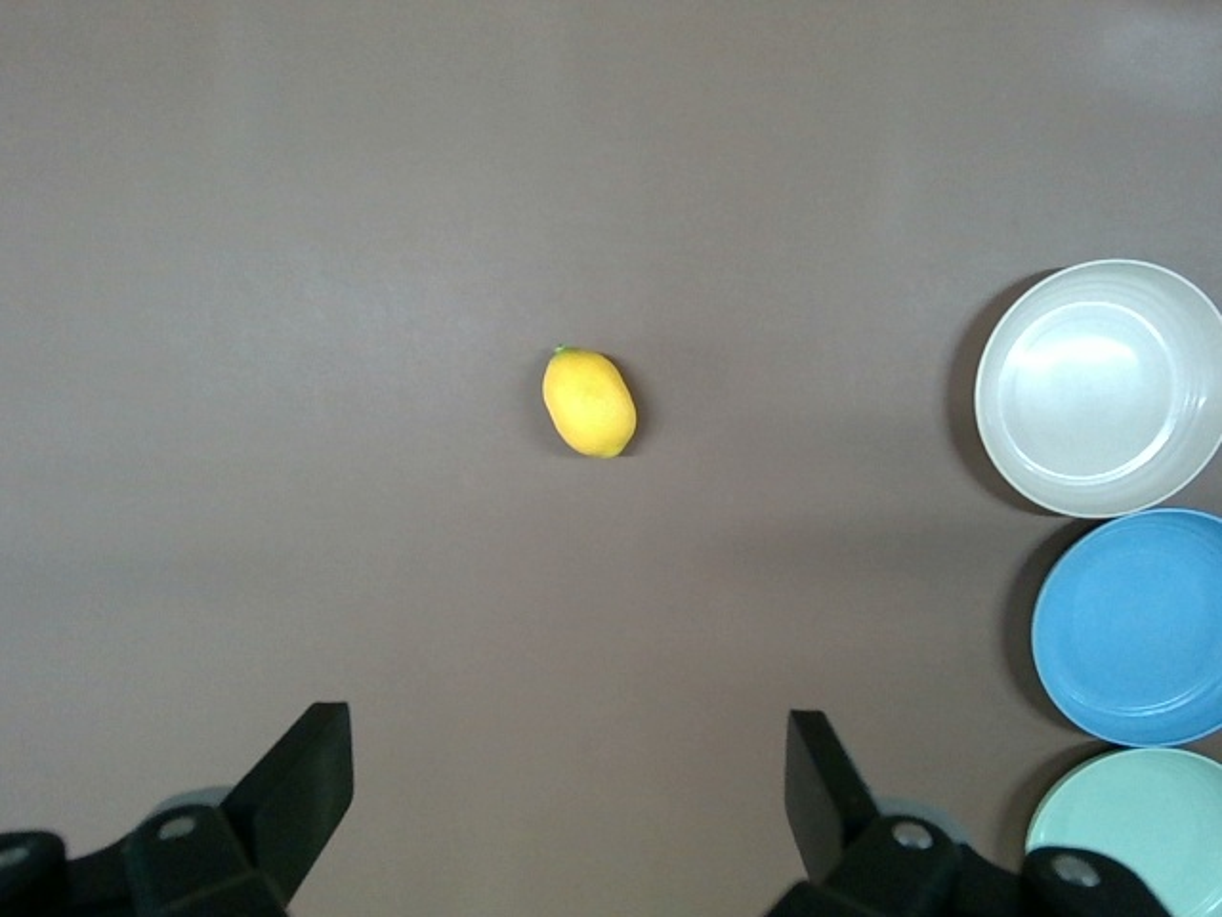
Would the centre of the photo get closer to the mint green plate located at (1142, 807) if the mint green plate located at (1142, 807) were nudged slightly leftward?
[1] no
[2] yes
2
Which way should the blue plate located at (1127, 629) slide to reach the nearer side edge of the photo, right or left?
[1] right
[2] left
1
